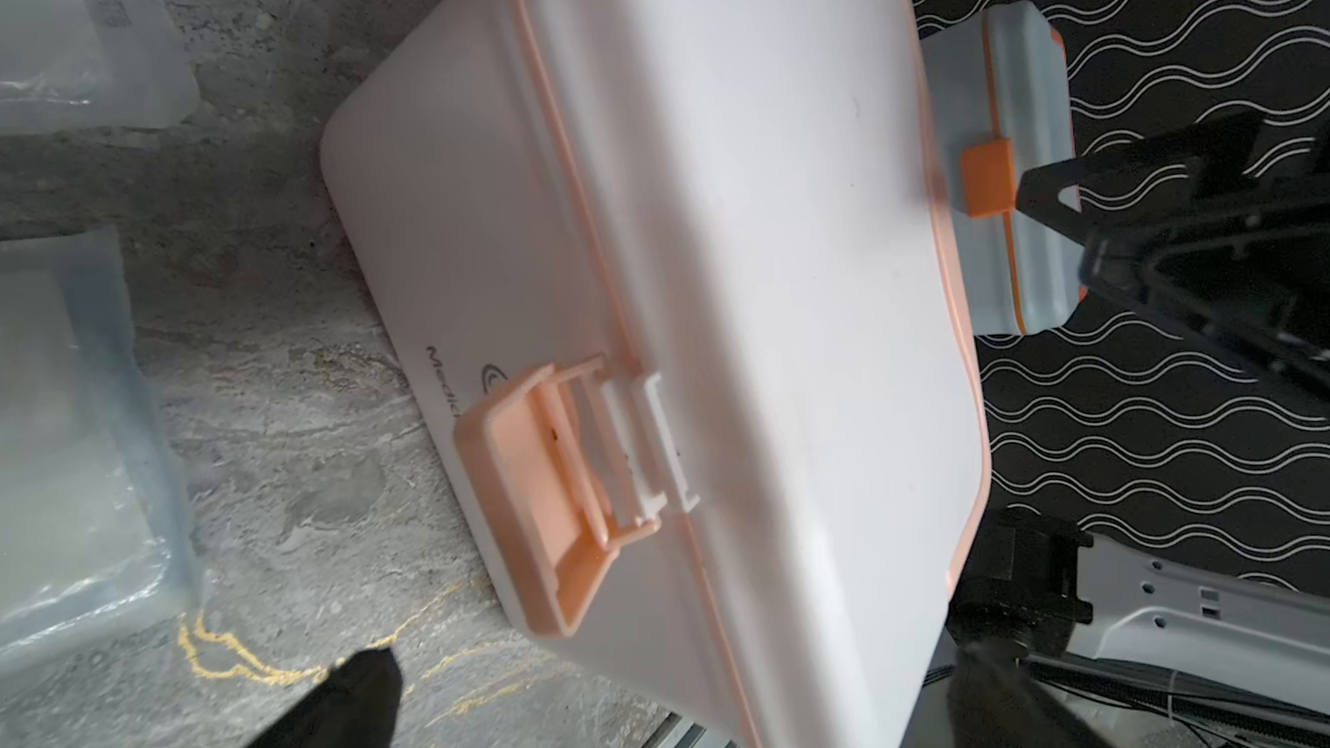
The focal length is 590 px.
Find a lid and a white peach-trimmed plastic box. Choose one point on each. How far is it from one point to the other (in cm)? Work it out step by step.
Lid: at (720, 23), depth ~ 11.9 cm
White peach-trimmed plastic box: at (633, 169), depth ~ 11.7 cm
Offset in the image plane ~ 3.4 cm
Depth offset = 11.9 - 11.7 = 0.2 cm
Total distance = sqrt(offset in the image plane**2 + depth offset**2) = sqrt(3.4**2 + 0.2**2) = 3.4 cm
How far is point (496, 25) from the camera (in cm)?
12.1
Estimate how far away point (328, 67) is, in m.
0.20
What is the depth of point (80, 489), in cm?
15.1
